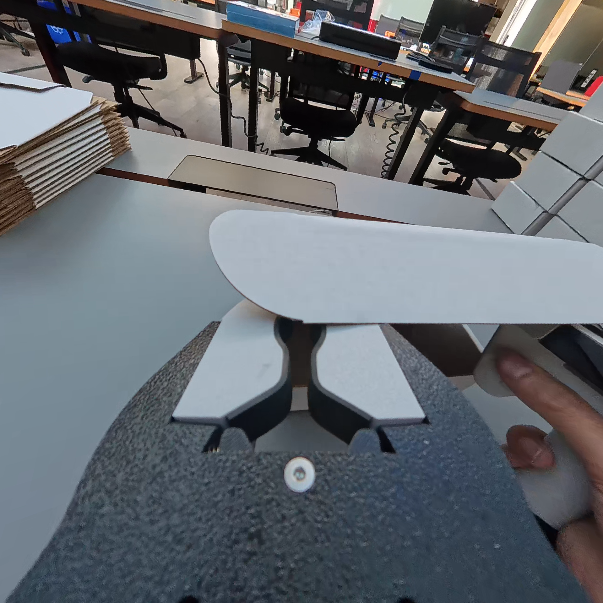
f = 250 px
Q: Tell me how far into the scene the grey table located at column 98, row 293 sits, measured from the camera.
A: 0.224 meters
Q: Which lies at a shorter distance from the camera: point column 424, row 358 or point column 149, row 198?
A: point column 424, row 358
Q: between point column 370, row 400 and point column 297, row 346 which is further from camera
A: point column 297, row 346
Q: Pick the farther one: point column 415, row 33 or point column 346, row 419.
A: point column 415, row 33
